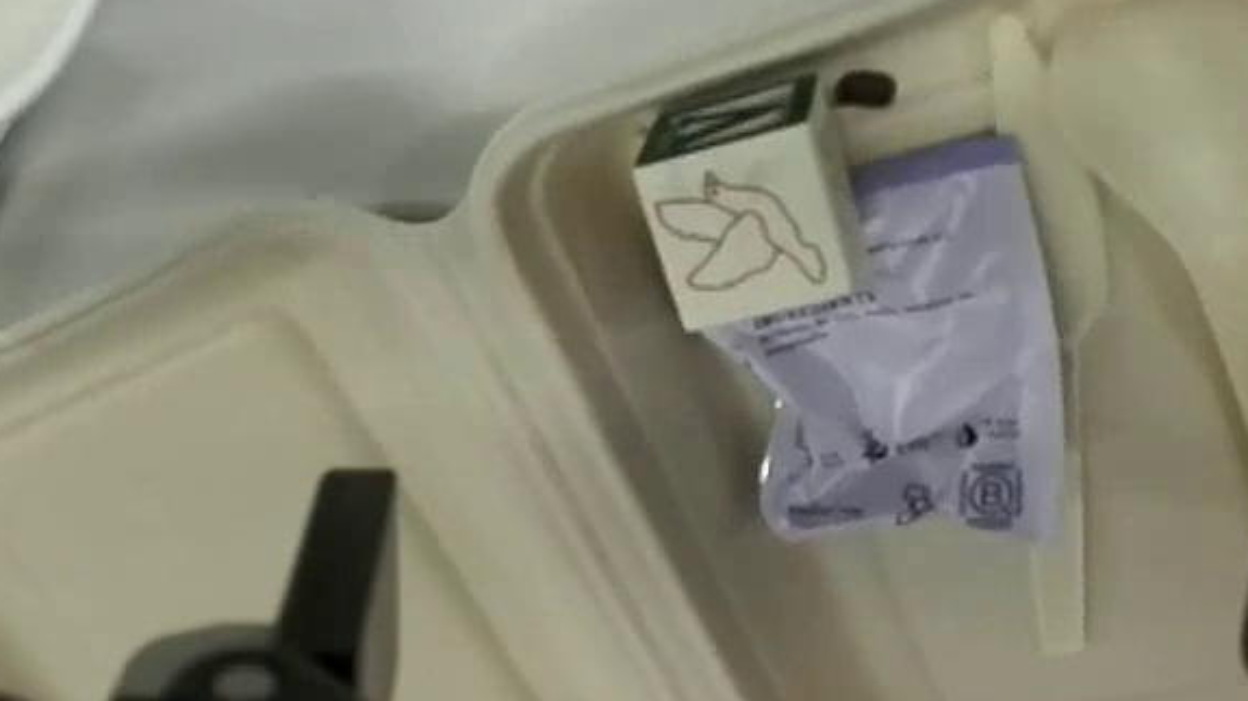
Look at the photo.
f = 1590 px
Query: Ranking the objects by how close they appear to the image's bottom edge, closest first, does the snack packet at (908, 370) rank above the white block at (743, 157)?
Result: yes
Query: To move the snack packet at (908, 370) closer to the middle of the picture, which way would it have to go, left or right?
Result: left
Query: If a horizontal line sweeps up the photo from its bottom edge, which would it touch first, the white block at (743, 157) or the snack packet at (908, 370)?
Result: the snack packet
